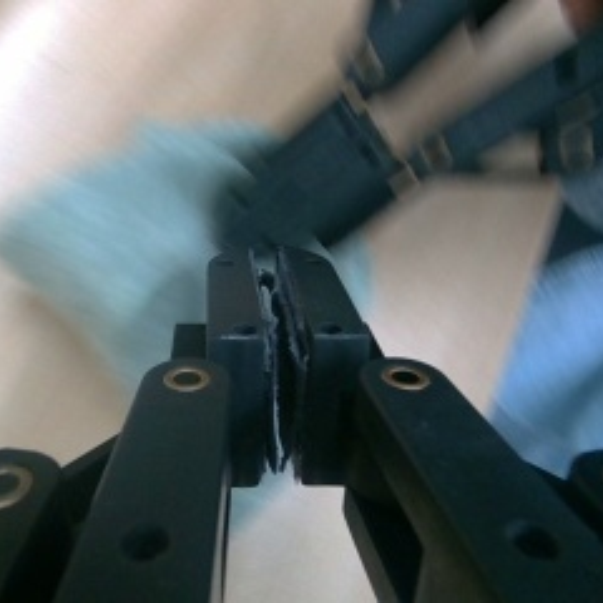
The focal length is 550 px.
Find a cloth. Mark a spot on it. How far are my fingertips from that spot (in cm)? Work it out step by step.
Where the fingertips would meet: pixel (275, 332), depth: about 11.2 cm
Cloth: pixel (106, 239), depth: about 12.3 cm
Forward = object depth - fingertip depth = 12.3 - 11.2 = 1.1 cm
Right of the fingertips: about -3.7 cm
Down from the fingertips: about -2.0 cm
Distance = sqrt(forward^2 + right^2 + down^2) = sqrt(1.1^2 + (-3.7)^2 + (-2.0)^2) = 4.3 cm
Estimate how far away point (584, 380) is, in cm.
25.1
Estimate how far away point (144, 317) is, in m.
0.122
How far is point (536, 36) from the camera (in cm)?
20.2
